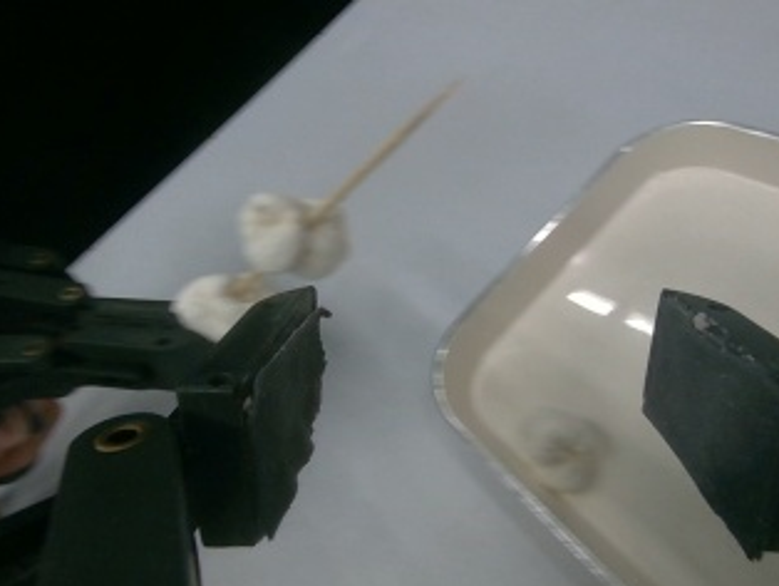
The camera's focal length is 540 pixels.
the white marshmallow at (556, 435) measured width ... 25 mm
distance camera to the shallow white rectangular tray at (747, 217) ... 195 mm
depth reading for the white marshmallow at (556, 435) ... 180 mm
